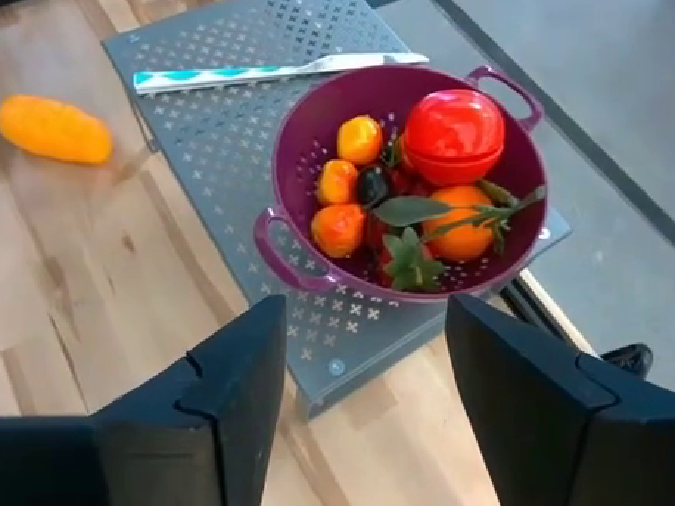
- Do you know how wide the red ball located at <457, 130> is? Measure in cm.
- 5.4 cm
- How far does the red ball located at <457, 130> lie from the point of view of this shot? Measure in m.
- 0.252 m
